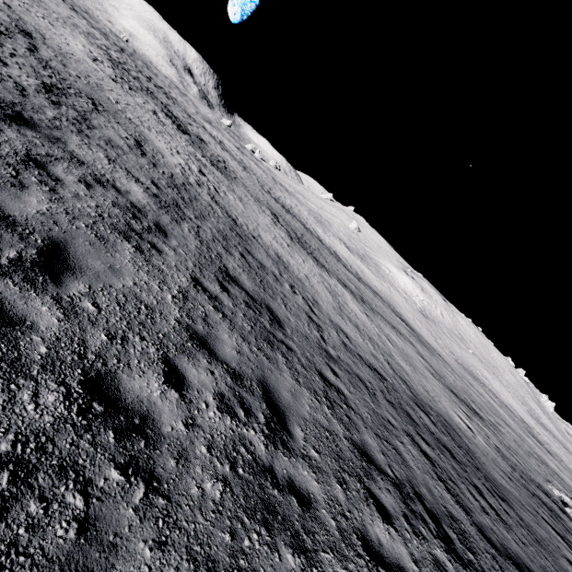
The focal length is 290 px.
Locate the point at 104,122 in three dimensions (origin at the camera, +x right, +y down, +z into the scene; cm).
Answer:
(-774, -699, 1263)

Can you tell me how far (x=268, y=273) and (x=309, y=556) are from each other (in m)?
10.1

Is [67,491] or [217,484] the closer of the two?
[67,491]

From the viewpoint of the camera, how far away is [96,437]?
8.85ft

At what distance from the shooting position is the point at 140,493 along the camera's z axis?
8.42ft

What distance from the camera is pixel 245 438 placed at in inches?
159

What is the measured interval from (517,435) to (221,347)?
132ft

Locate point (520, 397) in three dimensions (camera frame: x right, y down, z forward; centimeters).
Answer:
(4824, 2289, 6041)

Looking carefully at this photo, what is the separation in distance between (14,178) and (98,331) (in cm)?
371

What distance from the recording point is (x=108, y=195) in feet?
24.6

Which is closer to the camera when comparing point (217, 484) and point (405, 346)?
point (217, 484)

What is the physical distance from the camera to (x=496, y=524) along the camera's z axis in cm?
806

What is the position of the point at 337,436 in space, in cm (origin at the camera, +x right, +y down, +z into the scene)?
(104, 302, 590)

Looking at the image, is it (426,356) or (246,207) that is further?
(426,356)

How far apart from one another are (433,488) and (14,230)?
9764mm

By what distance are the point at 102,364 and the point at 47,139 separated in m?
7.45

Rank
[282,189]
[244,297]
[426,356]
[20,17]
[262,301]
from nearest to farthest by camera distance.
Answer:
[244,297]
[262,301]
[20,17]
[426,356]
[282,189]

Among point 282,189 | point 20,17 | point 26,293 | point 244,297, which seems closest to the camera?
point 26,293

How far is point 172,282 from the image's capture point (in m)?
6.21

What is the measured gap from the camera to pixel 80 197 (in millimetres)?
6360

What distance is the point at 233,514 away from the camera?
3.01m

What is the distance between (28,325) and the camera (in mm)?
3164

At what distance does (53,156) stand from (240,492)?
328 inches
